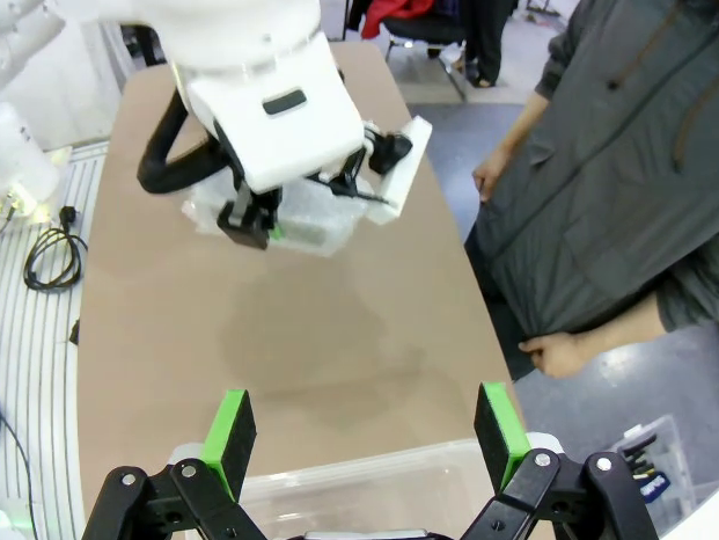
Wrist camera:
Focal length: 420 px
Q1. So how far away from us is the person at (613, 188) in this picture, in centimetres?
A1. 48.0

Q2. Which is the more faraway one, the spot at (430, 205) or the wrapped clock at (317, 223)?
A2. spot at (430, 205)

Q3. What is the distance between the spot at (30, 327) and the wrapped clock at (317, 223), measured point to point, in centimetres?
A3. 68.0

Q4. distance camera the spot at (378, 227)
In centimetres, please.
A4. 64.8

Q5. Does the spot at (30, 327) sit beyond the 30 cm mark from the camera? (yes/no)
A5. yes

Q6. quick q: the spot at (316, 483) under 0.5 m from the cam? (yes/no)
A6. yes

